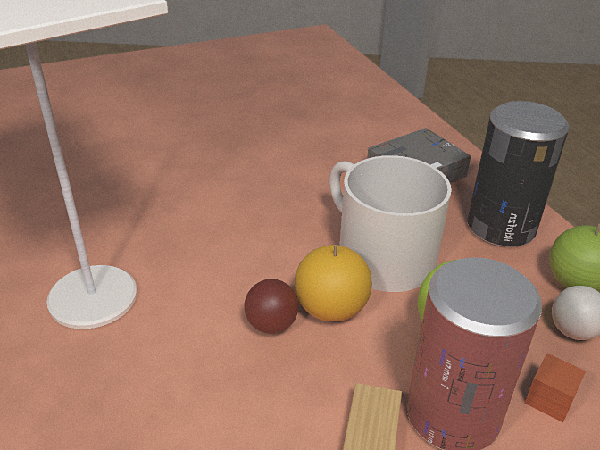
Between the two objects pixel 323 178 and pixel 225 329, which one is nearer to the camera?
pixel 225 329

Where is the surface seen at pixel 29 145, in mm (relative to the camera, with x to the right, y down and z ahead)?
(-303, -89, 732)

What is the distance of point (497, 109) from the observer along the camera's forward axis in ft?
1.844

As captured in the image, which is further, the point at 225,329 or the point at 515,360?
the point at 225,329

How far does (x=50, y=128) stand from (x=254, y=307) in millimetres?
192

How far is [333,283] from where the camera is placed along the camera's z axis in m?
0.490

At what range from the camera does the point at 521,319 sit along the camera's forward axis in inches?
14.28

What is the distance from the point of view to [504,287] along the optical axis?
15.09 inches

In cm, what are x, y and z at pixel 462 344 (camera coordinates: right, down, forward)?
(9.3, 6.8, 36.9)

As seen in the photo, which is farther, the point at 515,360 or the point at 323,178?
the point at 323,178

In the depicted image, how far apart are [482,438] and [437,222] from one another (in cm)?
17.5

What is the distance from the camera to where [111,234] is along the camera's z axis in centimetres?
61.0

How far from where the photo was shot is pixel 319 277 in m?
0.493

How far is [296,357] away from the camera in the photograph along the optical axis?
1.626 feet

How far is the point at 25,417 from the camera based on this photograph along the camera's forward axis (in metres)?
0.450

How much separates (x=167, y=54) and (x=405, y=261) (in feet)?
1.844

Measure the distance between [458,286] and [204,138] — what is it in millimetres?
443
